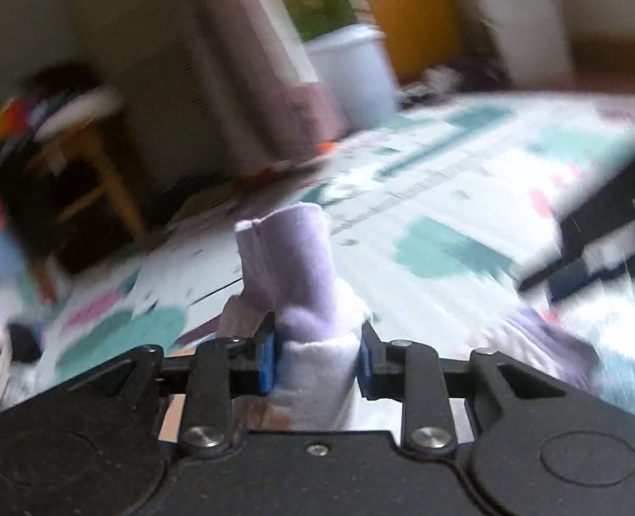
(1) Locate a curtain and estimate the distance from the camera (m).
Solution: [253, 57], 0.73 metres
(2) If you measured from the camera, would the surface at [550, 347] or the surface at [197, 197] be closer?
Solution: The surface at [550, 347].
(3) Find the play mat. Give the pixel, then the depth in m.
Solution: [446, 191], 0.60 metres
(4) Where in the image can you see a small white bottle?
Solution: No small white bottle in view.
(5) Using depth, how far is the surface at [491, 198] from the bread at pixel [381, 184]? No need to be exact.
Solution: Can't see any bread.
